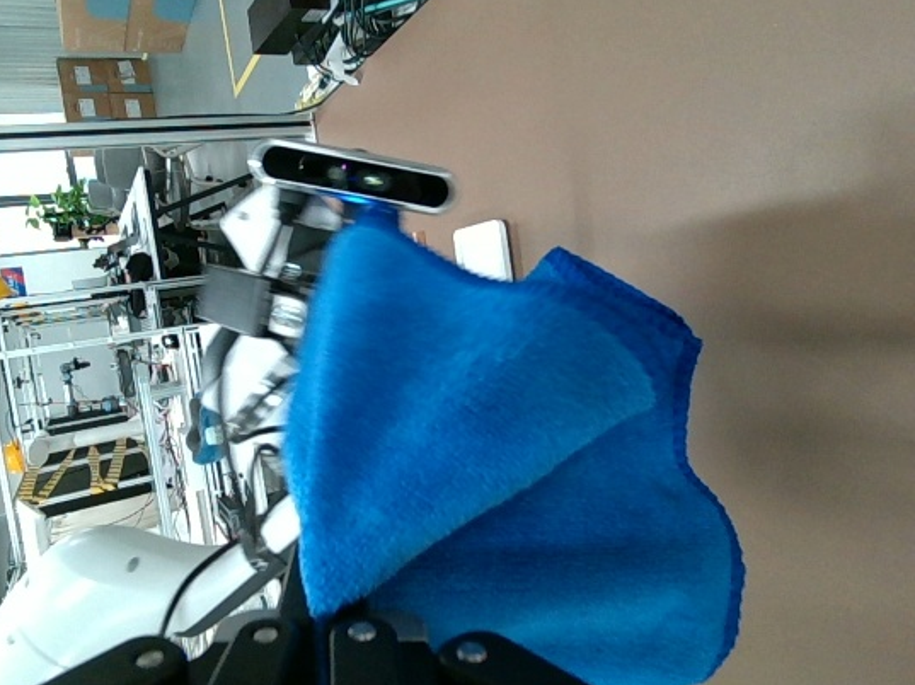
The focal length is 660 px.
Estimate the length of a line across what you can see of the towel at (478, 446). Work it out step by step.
True size ≈ 11.0 cm
Opposite edges: (292, 407), (714, 497)
Apparent size = √((714 - 292)² + (497 - 407)²) = 431 px
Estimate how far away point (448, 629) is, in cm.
14.9
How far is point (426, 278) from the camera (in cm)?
18.2
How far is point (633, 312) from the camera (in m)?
0.182
